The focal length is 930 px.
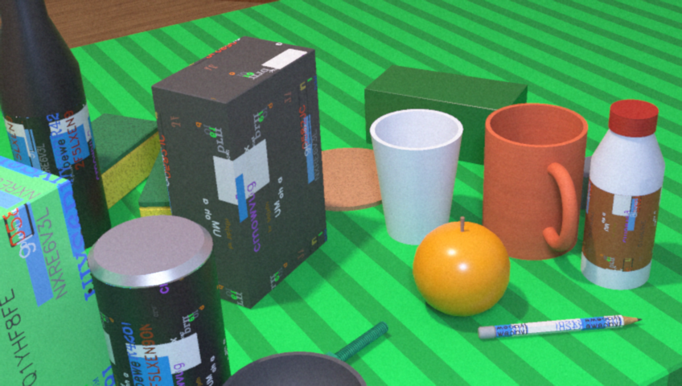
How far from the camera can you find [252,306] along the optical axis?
640 mm

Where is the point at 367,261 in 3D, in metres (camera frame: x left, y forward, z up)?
(-0.019, 0.683, -0.051)

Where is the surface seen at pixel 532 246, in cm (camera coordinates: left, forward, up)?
(-13.8, 66.9, -3.8)

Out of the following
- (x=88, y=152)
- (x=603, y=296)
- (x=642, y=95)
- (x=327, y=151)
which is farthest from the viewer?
(x=642, y=95)

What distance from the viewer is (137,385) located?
1.638 ft

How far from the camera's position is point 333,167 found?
0.803 m

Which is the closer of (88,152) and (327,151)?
(88,152)

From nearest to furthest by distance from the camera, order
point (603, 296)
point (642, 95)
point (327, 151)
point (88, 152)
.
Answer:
point (603, 296), point (88, 152), point (327, 151), point (642, 95)

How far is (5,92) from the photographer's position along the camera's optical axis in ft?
2.135

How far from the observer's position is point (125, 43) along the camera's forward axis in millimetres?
1107

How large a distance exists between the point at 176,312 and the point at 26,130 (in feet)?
0.832

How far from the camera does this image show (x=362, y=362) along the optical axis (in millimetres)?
586

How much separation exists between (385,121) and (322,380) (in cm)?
23.1

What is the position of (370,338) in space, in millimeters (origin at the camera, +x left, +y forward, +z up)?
(-19, 593, -93)

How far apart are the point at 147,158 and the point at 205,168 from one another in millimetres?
223

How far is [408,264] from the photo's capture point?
2.224ft

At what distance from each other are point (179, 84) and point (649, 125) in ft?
0.978

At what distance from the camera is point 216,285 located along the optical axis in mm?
501

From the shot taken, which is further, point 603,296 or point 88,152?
point 88,152

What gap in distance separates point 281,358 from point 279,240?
12.9 centimetres

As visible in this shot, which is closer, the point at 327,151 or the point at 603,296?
the point at 603,296

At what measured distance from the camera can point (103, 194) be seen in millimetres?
721
